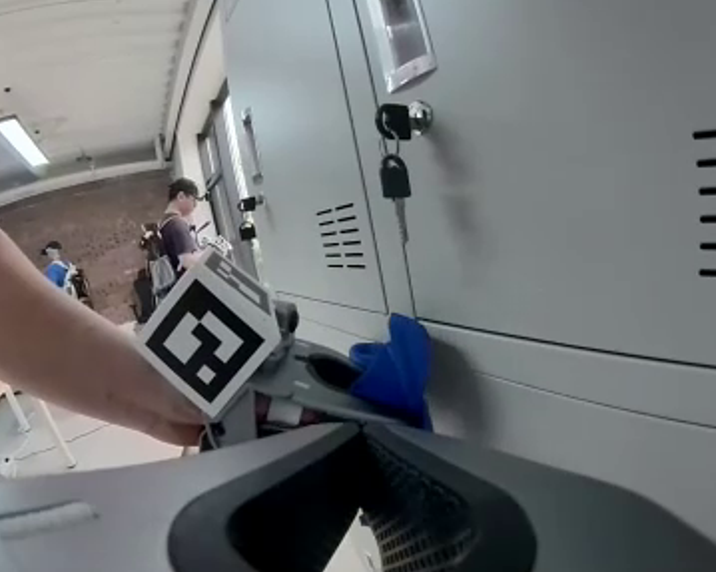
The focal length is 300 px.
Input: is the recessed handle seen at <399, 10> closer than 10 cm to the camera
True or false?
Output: false
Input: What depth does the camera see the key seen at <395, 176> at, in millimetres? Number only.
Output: 165
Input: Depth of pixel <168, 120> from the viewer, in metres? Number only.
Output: 3.085
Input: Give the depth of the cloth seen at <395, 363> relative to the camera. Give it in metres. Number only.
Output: 0.204
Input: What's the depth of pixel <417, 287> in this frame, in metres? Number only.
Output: 0.219
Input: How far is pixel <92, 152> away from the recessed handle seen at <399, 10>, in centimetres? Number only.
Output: 504.9
